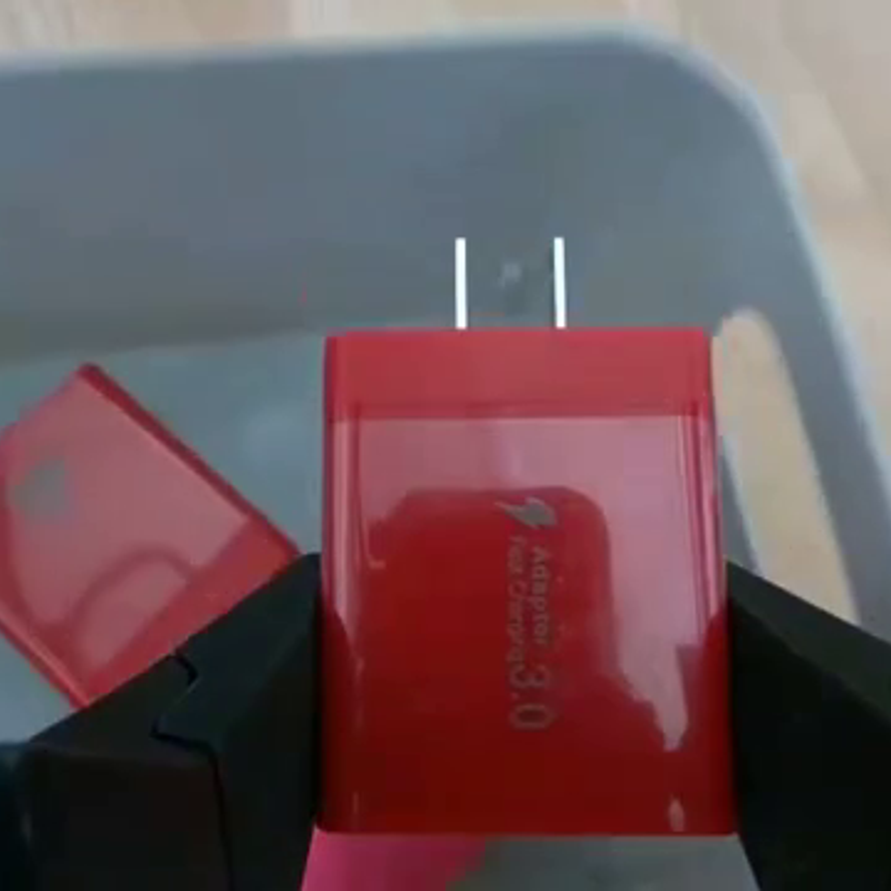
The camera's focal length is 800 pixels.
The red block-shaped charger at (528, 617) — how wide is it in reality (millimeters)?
42 mm
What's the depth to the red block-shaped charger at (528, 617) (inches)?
Depth: 3.3 in.
